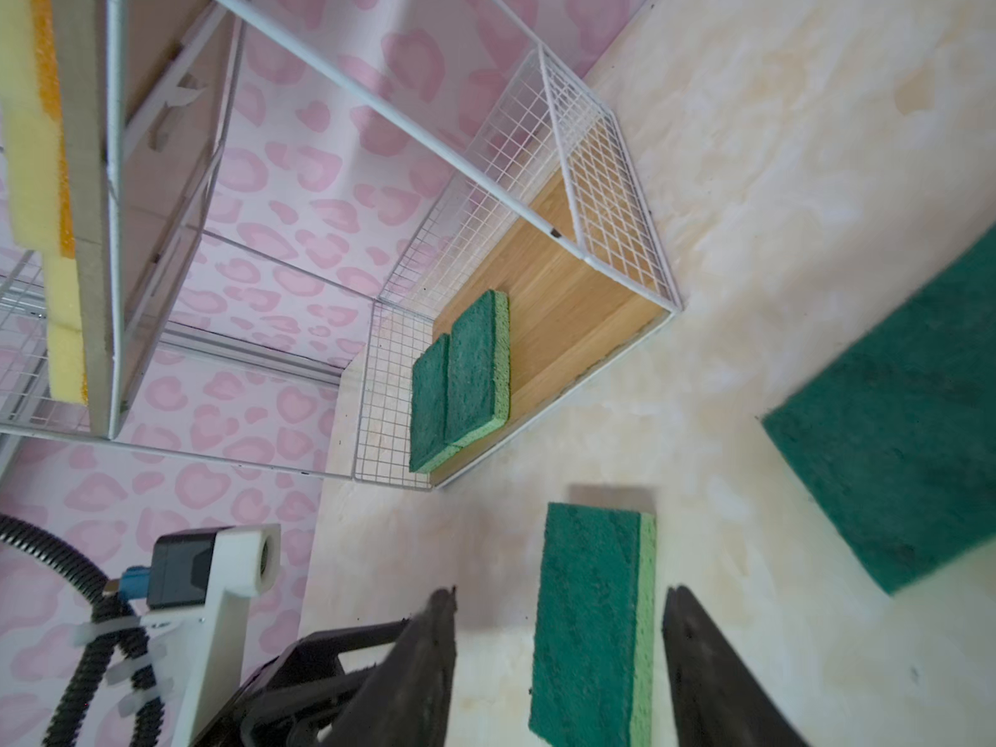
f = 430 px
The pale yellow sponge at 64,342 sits 30.2 centimeters from the gripper's fingertips.
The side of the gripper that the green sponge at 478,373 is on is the left.
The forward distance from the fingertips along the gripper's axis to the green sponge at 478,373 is 25.6 centimeters.
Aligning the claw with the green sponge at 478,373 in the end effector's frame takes 6.2 centimeters left and 7.6 centimeters down.
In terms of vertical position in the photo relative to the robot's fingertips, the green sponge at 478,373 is further up.
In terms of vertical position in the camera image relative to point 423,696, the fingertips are further up.
